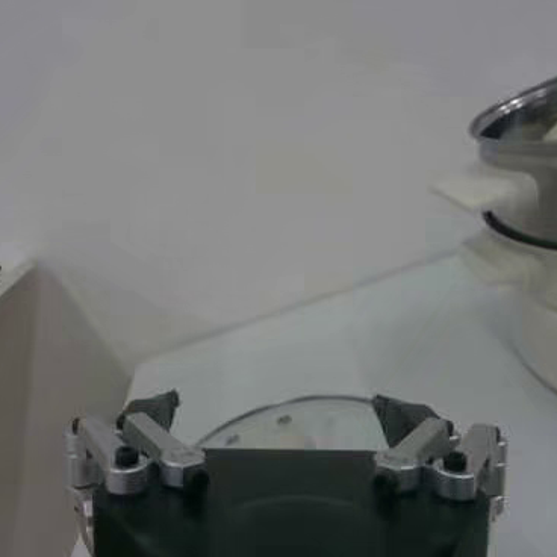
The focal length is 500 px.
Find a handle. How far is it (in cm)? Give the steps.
Location: (486, 188)
Edges: (433, 188), (536, 188)
Size in pixels = 536 - 433 = 103 px
Real size ≈ 7.7 cm
Distance = focal length × real size / size in pixels = 500 × 7.7 / 103 = 37.4 cm
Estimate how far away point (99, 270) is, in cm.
70.8
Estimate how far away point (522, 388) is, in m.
0.438
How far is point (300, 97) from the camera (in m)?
0.629
